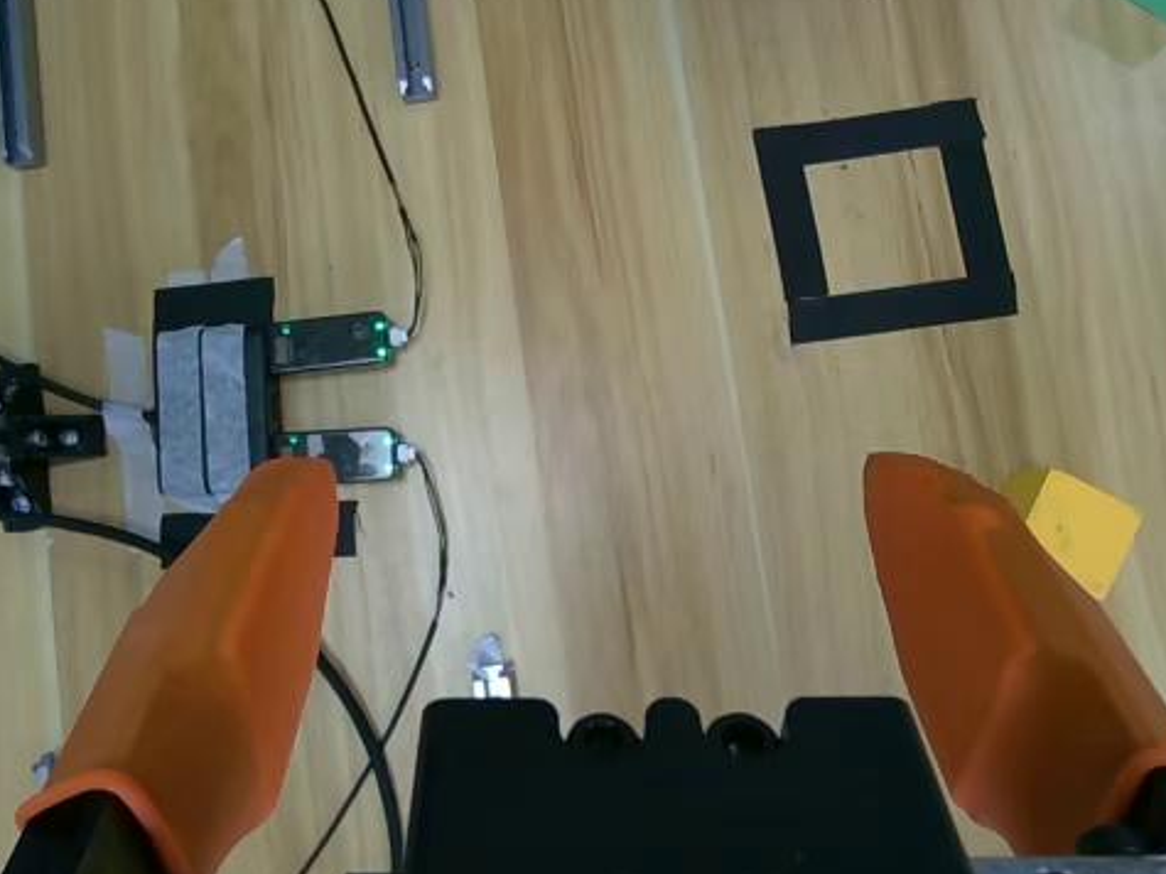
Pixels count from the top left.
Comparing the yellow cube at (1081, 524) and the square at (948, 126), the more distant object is the square.
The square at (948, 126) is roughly ten centimetres across.
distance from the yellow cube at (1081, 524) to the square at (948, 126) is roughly nineteen centimetres
